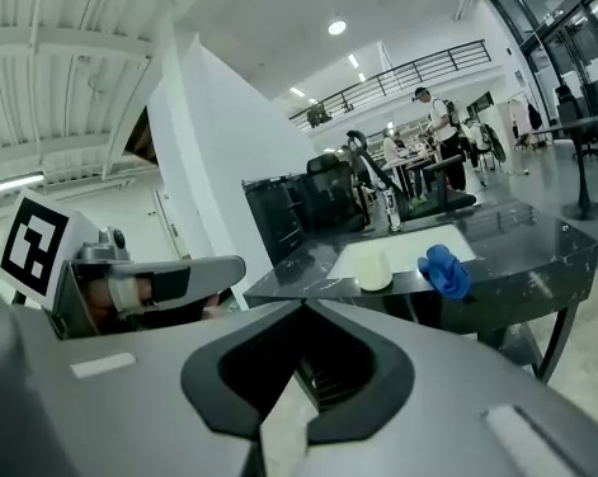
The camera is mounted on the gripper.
What's the depth of the mug at (375,265) in this frame in centimetres? Tell me briefly. 41.2 cm.
The surface at (144,124) and the surface at (187,74): which one is nearer to the camera? Tell me briefly. the surface at (187,74)
What's the camera's distance to the surface at (177,90) in centimetres? Tell me briefly. About 87.2 cm from the camera.
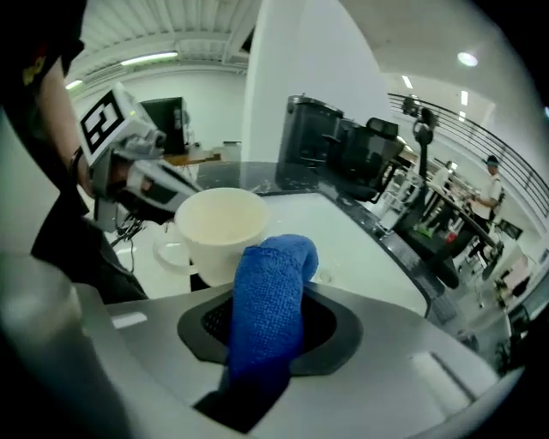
What's the depth of the surface at (346,199) in this frame in centimetres? Tell me briefly. 41.4 cm.
The surface at (249,243) and the surface at (208,123): which one is nearer to the camera? Tell me briefly. the surface at (249,243)
What's the camera's distance to the surface at (322,197) in centimetres? Tell me briefly. About 41.5 cm from the camera.
